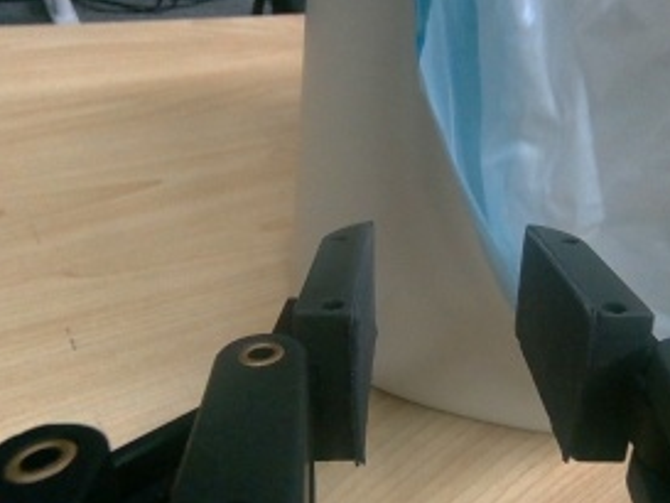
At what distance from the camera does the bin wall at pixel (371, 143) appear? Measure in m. Depth: 0.154 metres.
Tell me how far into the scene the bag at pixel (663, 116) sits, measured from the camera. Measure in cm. Its depth is about 10.3 centimetres.
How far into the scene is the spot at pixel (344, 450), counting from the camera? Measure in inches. Roughly 3.2 inches.
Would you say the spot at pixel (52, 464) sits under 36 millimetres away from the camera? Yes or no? No.
